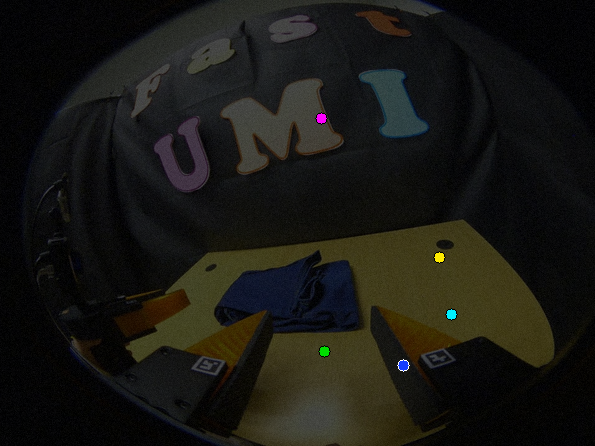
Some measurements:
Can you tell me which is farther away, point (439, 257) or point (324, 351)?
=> Point (439, 257) is further away.
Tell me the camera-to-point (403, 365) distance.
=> Its depth is about 6.0 centimeters.
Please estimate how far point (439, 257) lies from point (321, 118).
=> About 56.1 centimeters apart.
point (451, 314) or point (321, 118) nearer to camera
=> That would be point (451, 314).
